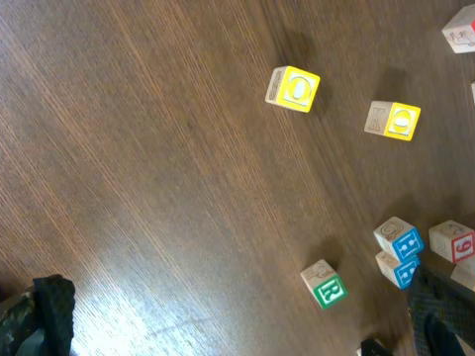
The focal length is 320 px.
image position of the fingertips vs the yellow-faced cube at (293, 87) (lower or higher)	lower
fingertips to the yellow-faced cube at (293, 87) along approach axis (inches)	8
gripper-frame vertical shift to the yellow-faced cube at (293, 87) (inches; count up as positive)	1
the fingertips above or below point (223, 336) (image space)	above
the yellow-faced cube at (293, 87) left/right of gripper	right
